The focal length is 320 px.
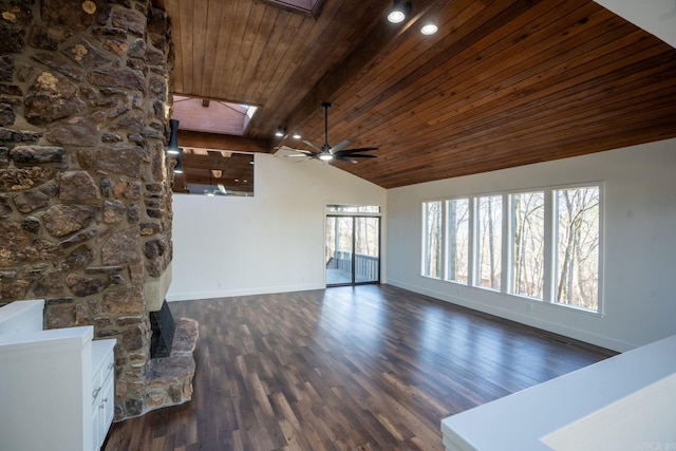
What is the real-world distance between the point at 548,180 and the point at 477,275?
226 centimetres

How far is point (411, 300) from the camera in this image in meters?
7.06

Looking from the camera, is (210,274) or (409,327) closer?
(409,327)

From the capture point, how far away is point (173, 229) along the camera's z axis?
22.2 ft

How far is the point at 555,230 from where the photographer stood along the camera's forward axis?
5070mm

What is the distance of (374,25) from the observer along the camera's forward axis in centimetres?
320

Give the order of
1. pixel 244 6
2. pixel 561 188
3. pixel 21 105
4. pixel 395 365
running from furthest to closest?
pixel 561 188 > pixel 395 365 > pixel 244 6 > pixel 21 105

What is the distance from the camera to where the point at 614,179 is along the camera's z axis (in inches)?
170

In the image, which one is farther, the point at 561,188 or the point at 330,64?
the point at 561,188

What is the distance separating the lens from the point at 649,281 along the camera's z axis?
3.98 metres

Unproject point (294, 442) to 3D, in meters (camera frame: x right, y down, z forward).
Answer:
(-0.33, 1.65, 2.46)

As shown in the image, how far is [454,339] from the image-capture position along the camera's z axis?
4.66m

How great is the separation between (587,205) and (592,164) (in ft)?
2.00

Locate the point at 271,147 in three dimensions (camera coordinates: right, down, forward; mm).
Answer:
(-1480, -1752, 7223)

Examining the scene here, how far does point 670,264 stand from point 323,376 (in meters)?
4.26

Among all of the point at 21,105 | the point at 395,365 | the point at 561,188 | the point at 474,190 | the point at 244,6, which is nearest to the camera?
the point at 21,105

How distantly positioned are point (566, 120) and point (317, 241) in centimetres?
566

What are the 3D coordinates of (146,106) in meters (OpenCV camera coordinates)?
(-1.77, -1.10, 2.97)

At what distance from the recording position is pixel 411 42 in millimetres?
3154

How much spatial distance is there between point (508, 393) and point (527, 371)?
0.72 m

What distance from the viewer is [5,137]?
2445 millimetres

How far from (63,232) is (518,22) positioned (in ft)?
13.5

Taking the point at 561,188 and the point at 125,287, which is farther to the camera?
the point at 561,188
